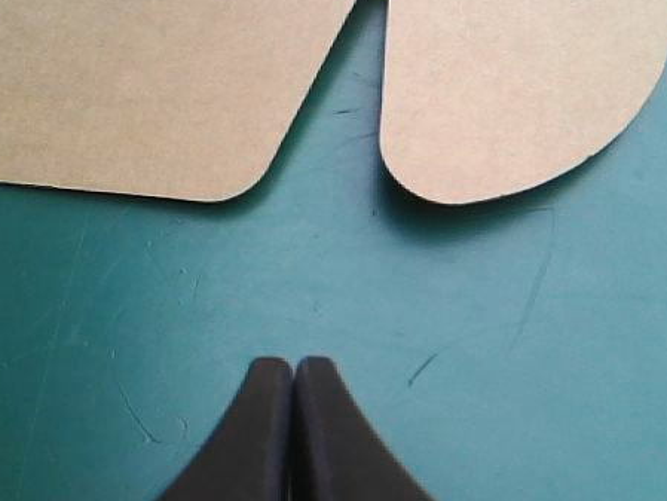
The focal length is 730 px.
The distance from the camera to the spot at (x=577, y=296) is 22.0 centimetres.
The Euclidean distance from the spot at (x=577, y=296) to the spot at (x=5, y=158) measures 18.3 centimetres.
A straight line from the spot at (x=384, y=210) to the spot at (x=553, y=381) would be 6.8 centimetres long.
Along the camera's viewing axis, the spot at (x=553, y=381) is 21.2 centimetres out.
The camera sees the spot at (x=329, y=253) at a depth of 22.4 centimetres.
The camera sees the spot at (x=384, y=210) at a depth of 22.8 centimetres.
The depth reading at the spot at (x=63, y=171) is 23.1 centimetres.
